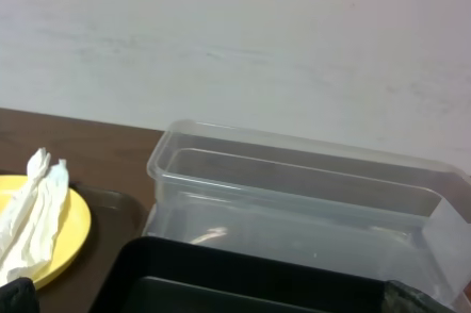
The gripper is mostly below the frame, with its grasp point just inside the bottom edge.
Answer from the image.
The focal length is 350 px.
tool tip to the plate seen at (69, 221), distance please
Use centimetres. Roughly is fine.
29 cm
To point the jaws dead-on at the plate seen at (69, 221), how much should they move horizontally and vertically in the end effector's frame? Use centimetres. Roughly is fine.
left: 14 cm, down: 11 cm
